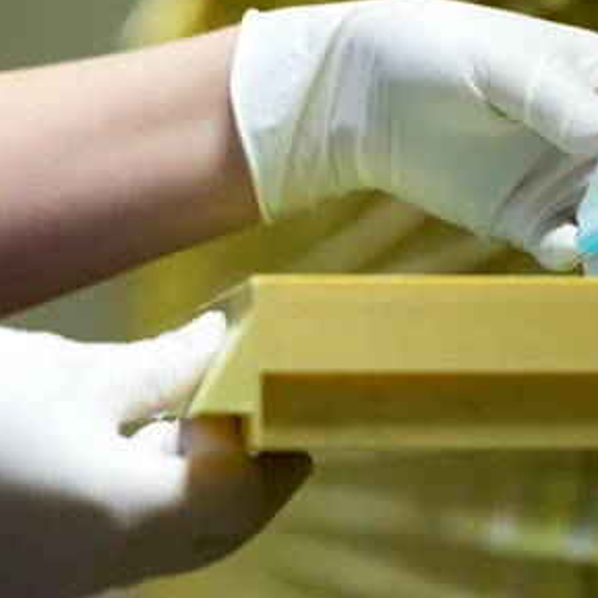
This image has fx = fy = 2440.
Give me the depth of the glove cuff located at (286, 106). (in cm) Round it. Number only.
88

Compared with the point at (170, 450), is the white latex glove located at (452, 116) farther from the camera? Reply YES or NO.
YES

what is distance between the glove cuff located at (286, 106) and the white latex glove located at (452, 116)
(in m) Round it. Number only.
0.07

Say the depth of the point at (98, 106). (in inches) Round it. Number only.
36

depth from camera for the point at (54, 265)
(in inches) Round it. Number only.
36

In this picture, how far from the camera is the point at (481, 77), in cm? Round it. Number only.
81

